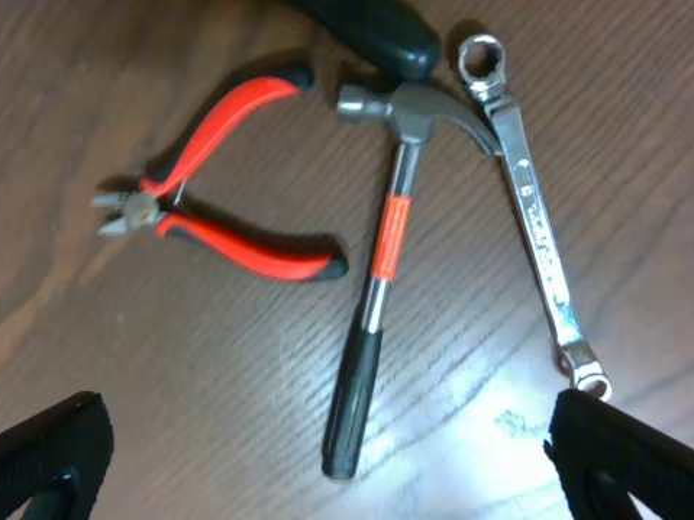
finger-to-hammer gap = 12.8 cm
fingertips to the fat black tool handle at [362, 351] = 11.5 cm
